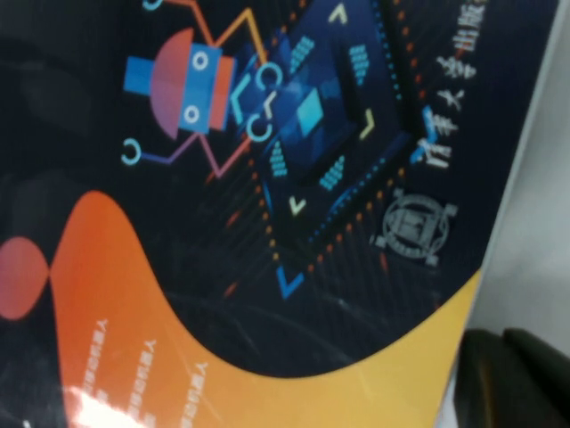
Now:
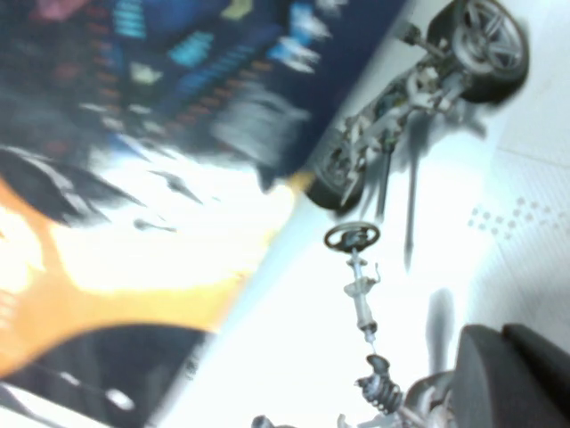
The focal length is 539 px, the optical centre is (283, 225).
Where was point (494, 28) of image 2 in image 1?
out of view
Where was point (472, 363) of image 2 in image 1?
on the gripper
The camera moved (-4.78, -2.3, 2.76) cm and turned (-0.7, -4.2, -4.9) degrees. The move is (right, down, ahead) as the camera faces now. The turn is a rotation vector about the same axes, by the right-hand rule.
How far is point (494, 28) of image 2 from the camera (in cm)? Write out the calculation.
Same point in image 1: out of view, so can't triangulate
Estimated depth ~ 12.4 cm
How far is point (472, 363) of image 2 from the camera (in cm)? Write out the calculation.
Same point in image 1: it moves with the camera, so can't triangulate
Estimated depth ~ 10.7 cm
